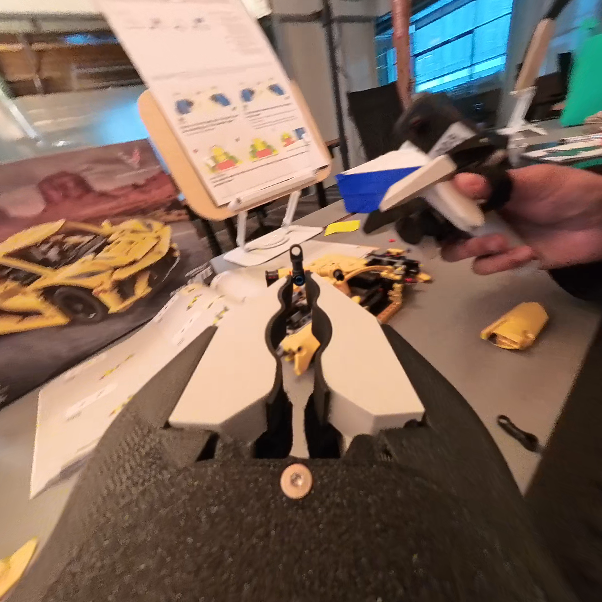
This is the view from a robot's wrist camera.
Between the loose yellow panel at (514,326) and the stand at (174,156), the one that comes first in depth is the loose yellow panel.
A string stretched from the small black link at (516,433) to the grey table at (462,342) would measure 94 mm.
Between the grey table at (462,342) and the partly built yellow car model at (372,279), the one closer to the camera is the grey table.
